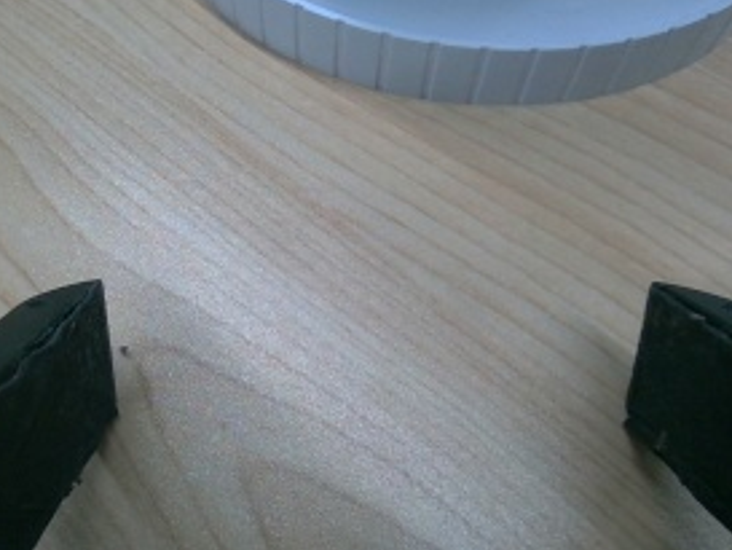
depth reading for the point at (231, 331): 102 mm
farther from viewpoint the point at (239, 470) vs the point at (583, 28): the point at (583, 28)
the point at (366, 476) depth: 92 mm
